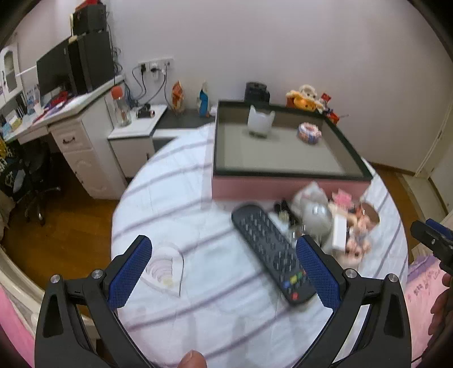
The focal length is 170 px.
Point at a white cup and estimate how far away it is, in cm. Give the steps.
Position in the image: (259, 122)
Edges: (247, 119), (272, 125)
Size in the image = √((272 - 247)² + (125 - 119)²) = 26 px
Real size ≈ 5.3 cm
Distance = focal length · real size / size in the image = 170 · 5.3 / 26 = 34.7 cm
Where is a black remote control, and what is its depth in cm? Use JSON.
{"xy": [273, 252], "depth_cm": 18.5}
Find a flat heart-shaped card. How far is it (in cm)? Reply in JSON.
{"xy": [166, 270], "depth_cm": 18.1}
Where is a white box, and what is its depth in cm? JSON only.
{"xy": [340, 231], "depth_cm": 18.7}
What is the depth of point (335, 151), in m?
0.337
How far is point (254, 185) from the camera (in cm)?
23.1
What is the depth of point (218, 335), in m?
0.135
